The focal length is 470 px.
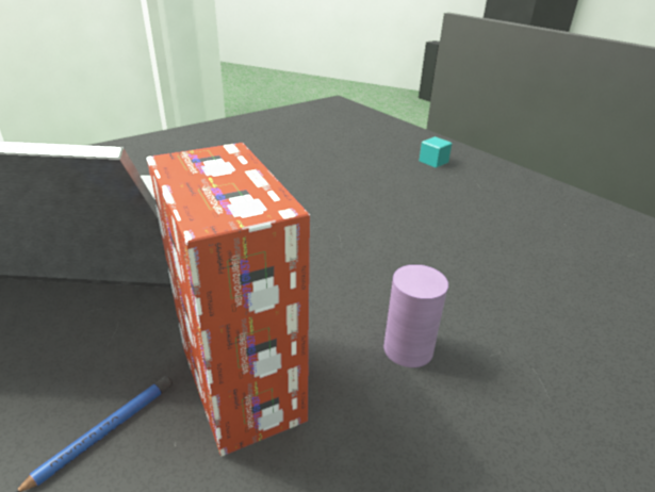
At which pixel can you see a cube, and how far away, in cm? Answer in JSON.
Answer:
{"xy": [435, 151], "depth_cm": 66.5}

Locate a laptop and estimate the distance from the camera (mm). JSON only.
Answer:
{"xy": [70, 216], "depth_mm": 322}

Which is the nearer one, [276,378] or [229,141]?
[276,378]

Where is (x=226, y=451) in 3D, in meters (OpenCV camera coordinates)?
(-0.063, 0.128, 0.295)

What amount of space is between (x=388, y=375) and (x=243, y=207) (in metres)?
0.190

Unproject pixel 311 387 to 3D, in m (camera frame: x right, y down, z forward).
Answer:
(-0.012, 0.103, 0.344)

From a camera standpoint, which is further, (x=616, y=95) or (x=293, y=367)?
(x=616, y=95)

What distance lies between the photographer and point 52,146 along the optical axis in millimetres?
261

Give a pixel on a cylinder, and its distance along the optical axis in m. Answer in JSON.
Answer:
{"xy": [414, 314], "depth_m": 0.334}

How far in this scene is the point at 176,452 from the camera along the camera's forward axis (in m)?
0.298

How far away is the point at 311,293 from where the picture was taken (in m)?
0.433

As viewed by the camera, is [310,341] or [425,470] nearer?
[425,470]

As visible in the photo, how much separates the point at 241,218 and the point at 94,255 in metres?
0.214

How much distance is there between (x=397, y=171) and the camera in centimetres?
66.0

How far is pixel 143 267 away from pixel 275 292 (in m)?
0.198

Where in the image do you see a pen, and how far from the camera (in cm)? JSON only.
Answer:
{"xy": [94, 435], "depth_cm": 29.8}

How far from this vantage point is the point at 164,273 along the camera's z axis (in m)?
0.405

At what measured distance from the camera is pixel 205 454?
29.8cm

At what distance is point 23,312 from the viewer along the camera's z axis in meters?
0.400

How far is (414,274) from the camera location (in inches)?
13.68

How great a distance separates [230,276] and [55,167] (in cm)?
13.1
